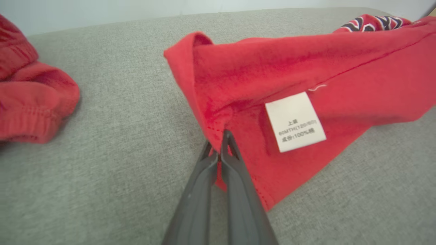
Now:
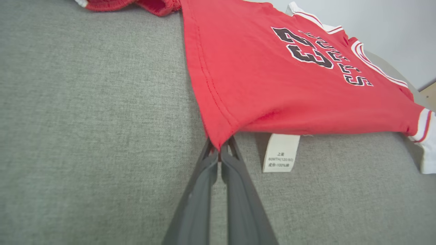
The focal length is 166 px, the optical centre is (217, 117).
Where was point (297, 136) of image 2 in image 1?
moved
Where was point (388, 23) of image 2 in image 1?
out of view
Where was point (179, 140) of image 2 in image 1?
moved
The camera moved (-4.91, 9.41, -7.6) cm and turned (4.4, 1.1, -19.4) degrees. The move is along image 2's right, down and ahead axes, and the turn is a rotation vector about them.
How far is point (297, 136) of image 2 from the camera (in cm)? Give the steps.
Match in image 1: it moved, so can't triangulate
Depth ≈ 12.8 cm
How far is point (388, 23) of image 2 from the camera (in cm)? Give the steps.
Match in image 1: out of view, so can't triangulate
Depth ≈ 59.6 cm
